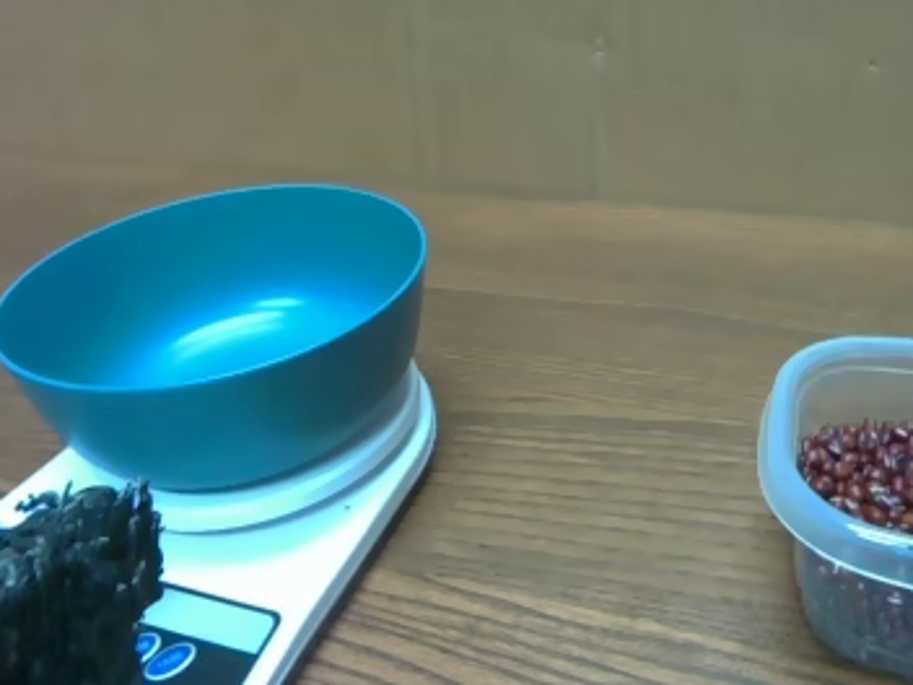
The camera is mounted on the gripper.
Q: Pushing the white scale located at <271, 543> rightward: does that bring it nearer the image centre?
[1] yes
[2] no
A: 1
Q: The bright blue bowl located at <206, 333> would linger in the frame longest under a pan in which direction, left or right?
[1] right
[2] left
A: 2
